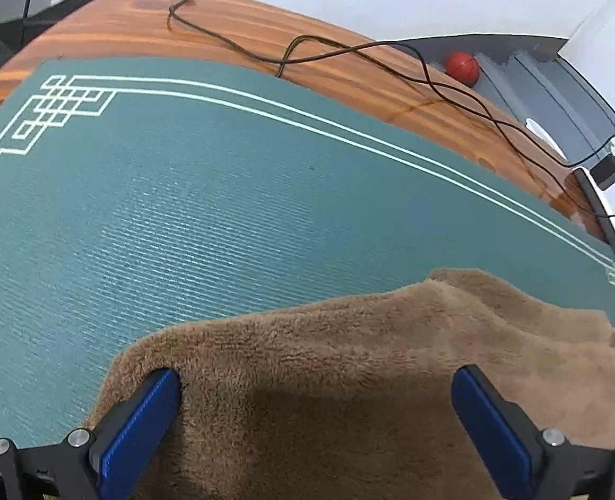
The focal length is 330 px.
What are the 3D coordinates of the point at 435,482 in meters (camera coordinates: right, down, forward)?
(0.058, 0.104, 0.111)

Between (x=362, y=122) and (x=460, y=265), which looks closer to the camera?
(x=460, y=265)

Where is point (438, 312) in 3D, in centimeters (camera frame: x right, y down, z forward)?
(6.4, 3.0, 14.8)

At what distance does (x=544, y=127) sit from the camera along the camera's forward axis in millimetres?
1142

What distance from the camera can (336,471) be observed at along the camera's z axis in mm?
108

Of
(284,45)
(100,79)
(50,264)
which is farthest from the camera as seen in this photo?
(284,45)

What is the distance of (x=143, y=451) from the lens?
71 mm

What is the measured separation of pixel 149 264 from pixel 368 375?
0.108 meters

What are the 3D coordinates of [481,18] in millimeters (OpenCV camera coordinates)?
(883, -1232, 1203)

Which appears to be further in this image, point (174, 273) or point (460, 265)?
point (460, 265)

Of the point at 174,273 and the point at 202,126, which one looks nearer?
the point at 174,273

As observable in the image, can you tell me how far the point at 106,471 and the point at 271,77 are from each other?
27.1 centimetres

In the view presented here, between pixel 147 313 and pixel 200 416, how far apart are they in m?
0.050

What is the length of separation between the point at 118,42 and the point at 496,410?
1.202 ft

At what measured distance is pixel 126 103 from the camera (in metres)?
0.181

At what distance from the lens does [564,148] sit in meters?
1.041

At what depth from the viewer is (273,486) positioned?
10.0 centimetres

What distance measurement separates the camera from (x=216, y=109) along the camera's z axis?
202 millimetres

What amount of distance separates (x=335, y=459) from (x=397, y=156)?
0.212 meters

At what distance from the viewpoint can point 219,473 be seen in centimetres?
9.8

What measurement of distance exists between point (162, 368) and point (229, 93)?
0.192m

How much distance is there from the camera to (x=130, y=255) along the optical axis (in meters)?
0.136

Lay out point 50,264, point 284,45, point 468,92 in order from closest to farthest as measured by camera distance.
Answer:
point 50,264
point 284,45
point 468,92
